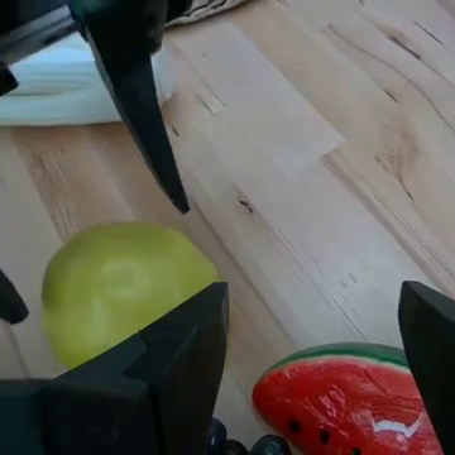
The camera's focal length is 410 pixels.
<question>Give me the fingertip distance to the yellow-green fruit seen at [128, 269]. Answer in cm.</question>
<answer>8.6cm.</answer>
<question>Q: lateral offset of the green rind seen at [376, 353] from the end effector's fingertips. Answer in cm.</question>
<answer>Right by 2.9cm.</answer>
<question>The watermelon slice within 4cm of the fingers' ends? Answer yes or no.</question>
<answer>No.</answer>
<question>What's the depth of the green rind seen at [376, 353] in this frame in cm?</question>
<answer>16.9cm.</answer>
